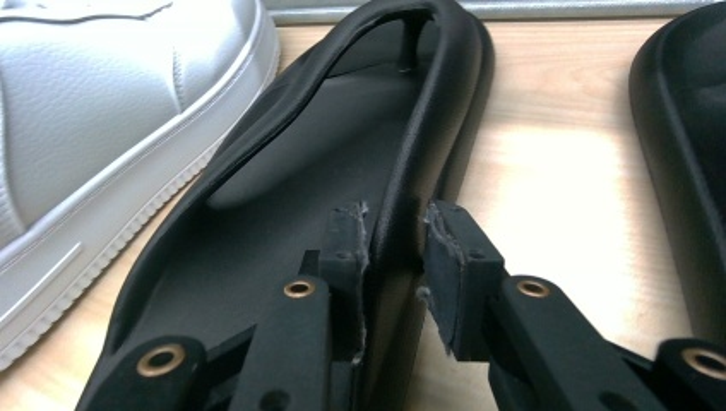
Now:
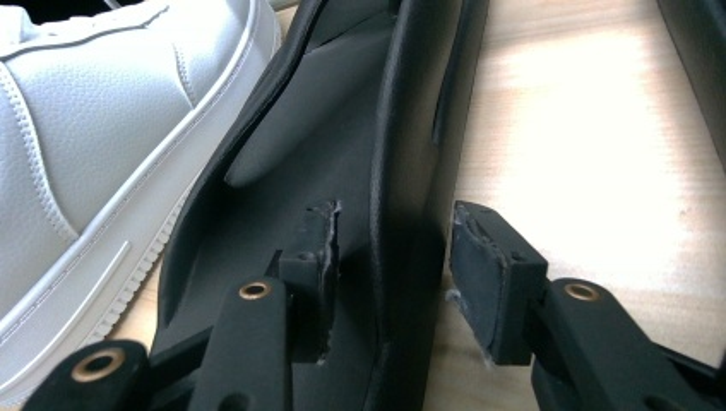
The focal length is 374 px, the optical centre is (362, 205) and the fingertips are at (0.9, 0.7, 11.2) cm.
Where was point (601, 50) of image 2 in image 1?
[583, 148]
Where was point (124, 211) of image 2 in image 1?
[83, 210]
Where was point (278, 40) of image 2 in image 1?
[276, 58]
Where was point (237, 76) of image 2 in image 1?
[231, 87]
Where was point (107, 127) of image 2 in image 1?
[84, 118]
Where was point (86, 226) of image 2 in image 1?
[36, 222]
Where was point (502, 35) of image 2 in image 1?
[497, 110]
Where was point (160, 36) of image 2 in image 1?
[159, 32]
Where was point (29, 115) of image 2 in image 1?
[2, 91]
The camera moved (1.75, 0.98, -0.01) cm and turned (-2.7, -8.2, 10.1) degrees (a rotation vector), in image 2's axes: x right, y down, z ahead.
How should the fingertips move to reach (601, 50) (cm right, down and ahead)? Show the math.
Match in image 1: (583, 148)
Lens distortion: small
Corrected for the turn = (583, 148) rotated by (2.7, 8.2, -10.1) degrees = (648, 76)
Shift in x = 648 − 601 = 47 px
Pixels from centre = 648 − 362 = 286 px
Depth = (focal length × move right − pixels from centre × move ahead) / shift = (374 × 1.75 − 286 × (-0.01)) / 47 = (654.5 − (-2.86)) / 47 = 657.36 / 47 = 14.0 cm
Right of the camera ≈ 9.1 cm
Down from the camera ≈ -5.9 cm
Offset = (right, down, depth) − fingertips = (9.1, -5.9, 14.0) − (0.9, 0.7, 11.2) = (8.2, -6.6, 2.8) cm
Between the fingers? no
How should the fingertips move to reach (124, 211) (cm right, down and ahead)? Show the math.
Match in image 1: (83, 210)
Lens distortion: small
Corrected for the turn = (83, 210) rotated by (2.7, 8.2, -10.1) degrees = (162, 233)
Shift in x = 162 − 124 = 38 px
Pixels from centre = 162 − 362 = -200 px
Depth = (focal length × move right − pixels from centre × move ahead) / shift = (374 × 1.75 − (-200) × (-0.01)) / 38 = (654.5 − 2) / 38 = 652.5 / 38 = 17.2 cm
Right of the camera ≈ -11.1 cm
Down from the camera ≈ 0.3 cm
Offset = (right, down, depth) − fingertips = (-11.1, 0.3, 17.2) − (0.9, 0.7, 11.2) = (-12.0, -0.4, 6.0) cm
Between the fingers? no
